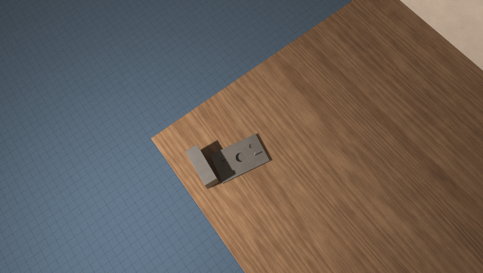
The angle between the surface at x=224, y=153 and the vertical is 90°.
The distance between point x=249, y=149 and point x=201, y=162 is 164 millimetres.
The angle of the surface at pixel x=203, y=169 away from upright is 90°.
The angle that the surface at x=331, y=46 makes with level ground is 0°.
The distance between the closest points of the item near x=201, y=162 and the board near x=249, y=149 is 9 millimetres.
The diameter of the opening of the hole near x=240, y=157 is 31 millimetres.
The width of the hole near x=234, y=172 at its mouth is 14 millimetres.
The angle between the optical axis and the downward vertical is 19°.
